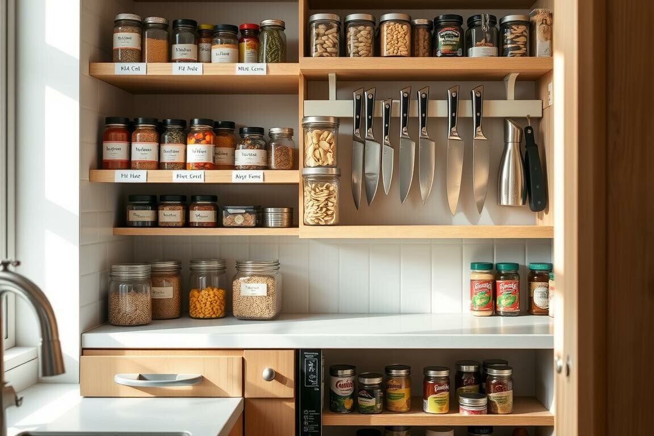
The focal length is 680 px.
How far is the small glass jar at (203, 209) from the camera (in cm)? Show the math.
Edges: (203, 194), (203, 227)
True size ≈ 11.0 cm
Apparent size = 227 - 194 = 33 px
Distance = focal length · true size / apparent size = 680 · 11.0 / 33 = 226.7 cm
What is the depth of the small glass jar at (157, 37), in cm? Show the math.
Edges: (156, 16), (155, 62)
True size ≈ 15.0 cm
Apparent size = √((156 - 155)² + (62 - 16)²) = 46 px
Distance = focal length · true size / apparent size = 680 · 15.0 / 46 = 221.7 cm
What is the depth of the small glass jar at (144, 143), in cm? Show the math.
Edges: (145, 117), (144, 169)
True size ≈ 16.9 cm
Apparent size = √((145 - 144)² + (169 - 117)²) = 52 px
Distance = focal length · true size / apparent size = 680 · 16.9 / 52 = 221.0 cm
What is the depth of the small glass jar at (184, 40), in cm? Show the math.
Edges: (184, 18), (184, 62)
True size ≈ 14.2 cm
Apparent size = 62 - 18 = 44 px
Distance = focal length · true size / apparent size = 680 · 14.2 / 44 = 219.5 cm
